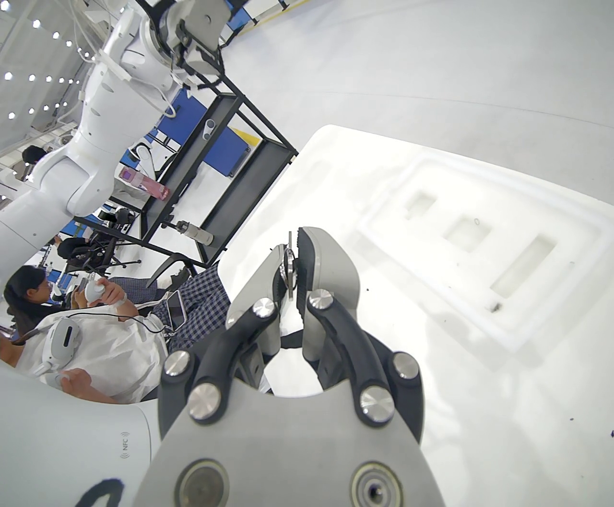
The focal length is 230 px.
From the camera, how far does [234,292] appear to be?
26.55 inches

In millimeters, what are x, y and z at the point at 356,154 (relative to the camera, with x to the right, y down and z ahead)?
(144, -226, 580)

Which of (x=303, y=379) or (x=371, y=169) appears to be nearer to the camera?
(x=303, y=379)

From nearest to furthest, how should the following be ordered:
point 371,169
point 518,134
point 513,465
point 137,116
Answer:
point 513,465
point 137,116
point 371,169
point 518,134

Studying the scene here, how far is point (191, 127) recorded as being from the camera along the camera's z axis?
6.015 ft

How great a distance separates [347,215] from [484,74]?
4.165 feet

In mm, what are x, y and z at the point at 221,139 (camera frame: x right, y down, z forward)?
(-721, -936, 2060)

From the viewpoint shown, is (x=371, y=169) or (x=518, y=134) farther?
(x=518, y=134)

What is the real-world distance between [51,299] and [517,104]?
17.534 feet

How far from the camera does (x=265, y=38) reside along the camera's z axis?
360.4 cm

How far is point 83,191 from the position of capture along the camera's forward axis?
0.403 metres

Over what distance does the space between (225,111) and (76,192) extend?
769 mm

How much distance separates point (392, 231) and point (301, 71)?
258.2 cm

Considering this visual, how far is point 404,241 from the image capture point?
398 mm

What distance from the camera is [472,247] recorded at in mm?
332

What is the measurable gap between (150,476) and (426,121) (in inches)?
59.47

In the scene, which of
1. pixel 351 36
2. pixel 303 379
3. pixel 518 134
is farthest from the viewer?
pixel 351 36

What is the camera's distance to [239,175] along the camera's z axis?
140.2 centimetres

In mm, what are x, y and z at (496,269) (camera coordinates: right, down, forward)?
(273, 37, 302)

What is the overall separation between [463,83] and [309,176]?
1.153m

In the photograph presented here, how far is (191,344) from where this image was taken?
756 mm

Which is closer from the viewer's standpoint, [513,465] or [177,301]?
[513,465]

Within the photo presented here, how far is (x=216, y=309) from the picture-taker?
766 millimetres
